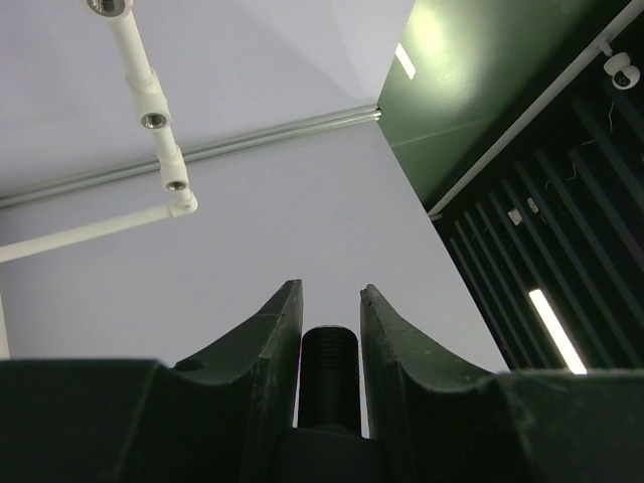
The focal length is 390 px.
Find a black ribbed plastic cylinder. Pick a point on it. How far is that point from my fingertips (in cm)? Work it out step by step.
Where the fingertips would meet: at (329, 292), depth ≈ 14.9 cm
Black ribbed plastic cylinder: at (329, 376), depth ≈ 12.8 cm
Forward = object depth − fingertip depth = 12.8 − 14.9 = -2.1 cm
Right of the fingertips ≈ 0.0 cm
Down from the fingertips ≈ 2.5 cm
Total distance = √(forward² + right² + down²) = √((-2.1)² + 0.0² + 2.5²) = 3.3 cm
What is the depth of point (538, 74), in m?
1.59
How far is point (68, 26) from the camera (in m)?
0.58
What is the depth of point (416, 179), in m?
2.18
